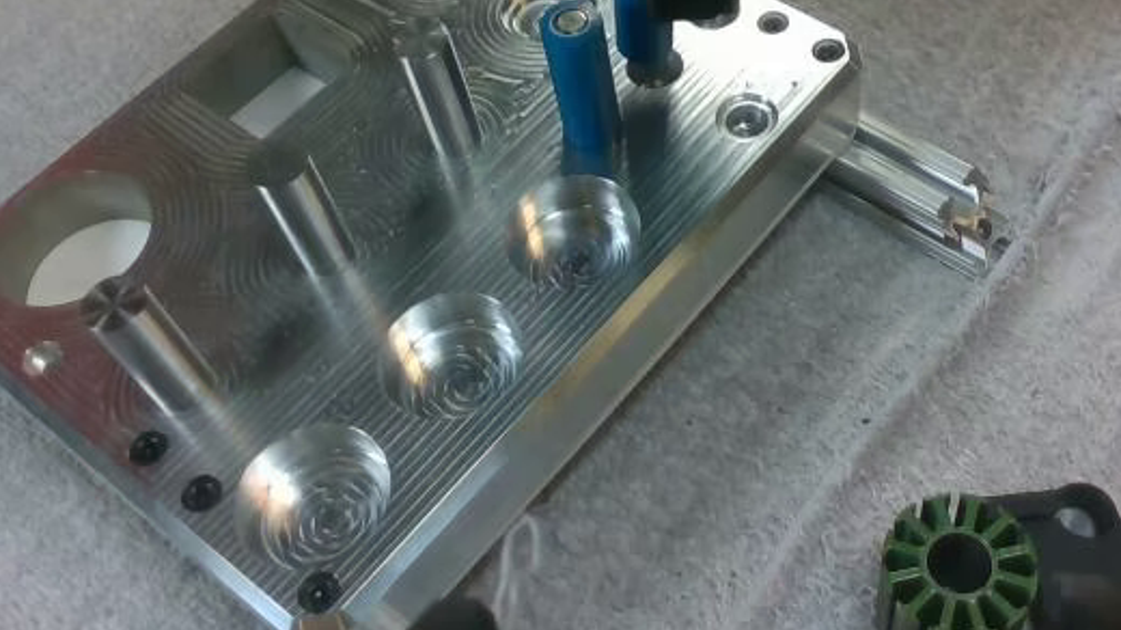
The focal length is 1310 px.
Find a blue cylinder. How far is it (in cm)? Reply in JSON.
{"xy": [574, 26], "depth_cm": 35.4}
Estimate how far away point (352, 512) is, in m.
0.332
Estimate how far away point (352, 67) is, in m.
0.412
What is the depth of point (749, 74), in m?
0.400
